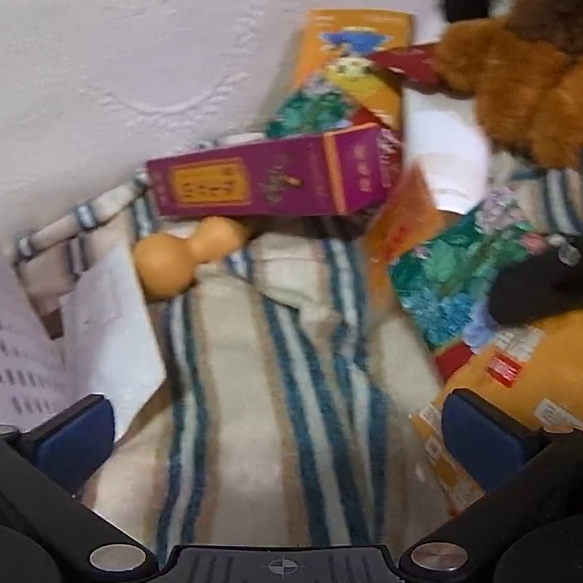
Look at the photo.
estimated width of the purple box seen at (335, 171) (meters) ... 0.043
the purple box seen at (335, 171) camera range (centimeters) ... 27.6
